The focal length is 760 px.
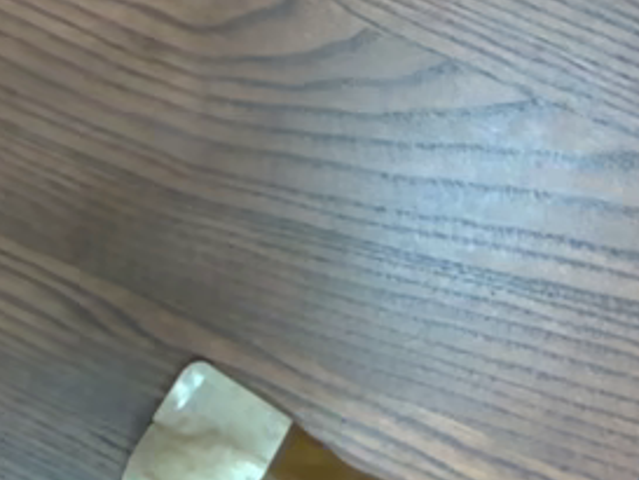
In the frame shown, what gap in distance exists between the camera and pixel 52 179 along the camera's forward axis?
27.0 centimetres

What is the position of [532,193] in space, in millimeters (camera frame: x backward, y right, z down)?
(-285, 76, -17)

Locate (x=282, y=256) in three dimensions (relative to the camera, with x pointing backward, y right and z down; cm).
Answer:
(-27.9, -1.4, 0.6)

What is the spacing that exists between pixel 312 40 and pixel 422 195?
0.224ft

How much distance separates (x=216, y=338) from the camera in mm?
279

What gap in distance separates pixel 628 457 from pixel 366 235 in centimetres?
12.8

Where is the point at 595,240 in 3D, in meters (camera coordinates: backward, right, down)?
(-0.288, 0.099, 0.000)

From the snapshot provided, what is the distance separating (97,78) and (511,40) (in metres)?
0.149

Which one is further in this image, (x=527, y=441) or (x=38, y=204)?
(x=527, y=441)

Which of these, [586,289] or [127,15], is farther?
[586,289]

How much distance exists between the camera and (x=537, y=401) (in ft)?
0.955

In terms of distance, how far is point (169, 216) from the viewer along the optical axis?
27.5 centimetres

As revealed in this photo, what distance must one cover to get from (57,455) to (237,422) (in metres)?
0.071

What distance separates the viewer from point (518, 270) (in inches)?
11.29

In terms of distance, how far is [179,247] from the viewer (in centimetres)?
27.6

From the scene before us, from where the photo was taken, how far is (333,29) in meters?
0.275

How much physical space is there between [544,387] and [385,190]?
0.307ft

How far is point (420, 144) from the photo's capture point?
280 millimetres

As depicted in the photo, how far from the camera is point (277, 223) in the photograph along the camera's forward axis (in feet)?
0.912

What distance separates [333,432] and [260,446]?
0.029 meters
